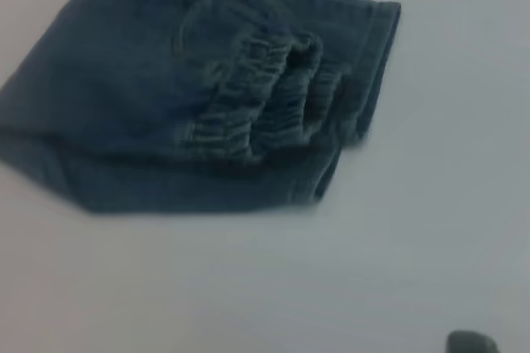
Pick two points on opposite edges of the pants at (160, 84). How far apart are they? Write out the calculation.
True size ~ 27.1 cm
Opposite edges: (31, 49), (362, 139)
Size in the image = sqrt((362 - 31)**2 + (139 - 49)**2) = 343 px
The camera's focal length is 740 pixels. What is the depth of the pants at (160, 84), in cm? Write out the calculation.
Depth = focal length * true size / size in the image = 740 * 27.1 / 343 = 58.5 cm
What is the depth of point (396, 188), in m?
0.561
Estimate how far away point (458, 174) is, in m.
0.569
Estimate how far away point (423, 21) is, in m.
0.687
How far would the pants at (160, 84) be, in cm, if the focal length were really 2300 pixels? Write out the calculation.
Depth = focal length * true size / size in the image = 2300 * 27.1 / 343 = 181.7 cm
